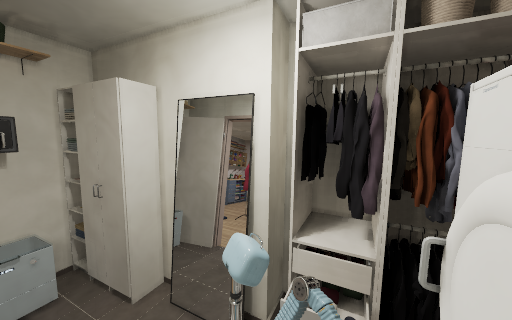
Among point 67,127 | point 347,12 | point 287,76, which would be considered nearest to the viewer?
point 347,12

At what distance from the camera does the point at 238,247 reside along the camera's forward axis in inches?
30.67

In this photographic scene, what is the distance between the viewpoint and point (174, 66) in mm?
1924

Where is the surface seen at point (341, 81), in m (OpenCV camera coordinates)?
(0.667, -0.613, 1.636)

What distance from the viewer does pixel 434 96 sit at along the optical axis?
100.2 centimetres

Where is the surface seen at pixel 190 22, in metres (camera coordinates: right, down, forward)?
(-0.561, -1.178, 1.795)

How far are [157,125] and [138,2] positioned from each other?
98.5 centimetres

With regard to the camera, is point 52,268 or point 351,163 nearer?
point 351,163

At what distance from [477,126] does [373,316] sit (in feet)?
3.99

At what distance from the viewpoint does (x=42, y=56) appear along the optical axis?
6.356ft

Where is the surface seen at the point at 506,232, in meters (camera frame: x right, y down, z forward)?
(0.299, 0.087, 0.250)

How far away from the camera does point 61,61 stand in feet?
7.39

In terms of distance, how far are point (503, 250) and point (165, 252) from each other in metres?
2.51

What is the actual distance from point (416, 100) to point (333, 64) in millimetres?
570

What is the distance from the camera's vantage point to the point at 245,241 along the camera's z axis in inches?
31.08

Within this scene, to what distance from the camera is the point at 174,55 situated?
191.2 cm

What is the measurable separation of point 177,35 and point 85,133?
50.20 inches

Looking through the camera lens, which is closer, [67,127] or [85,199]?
[85,199]

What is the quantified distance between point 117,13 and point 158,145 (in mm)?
1128

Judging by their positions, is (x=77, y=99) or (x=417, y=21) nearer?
(x=417, y=21)

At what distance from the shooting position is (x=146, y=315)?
1.85 meters

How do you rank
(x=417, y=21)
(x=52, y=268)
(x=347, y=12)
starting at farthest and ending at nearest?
(x=52, y=268), (x=417, y=21), (x=347, y=12)

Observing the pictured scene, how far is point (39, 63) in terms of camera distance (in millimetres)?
2101
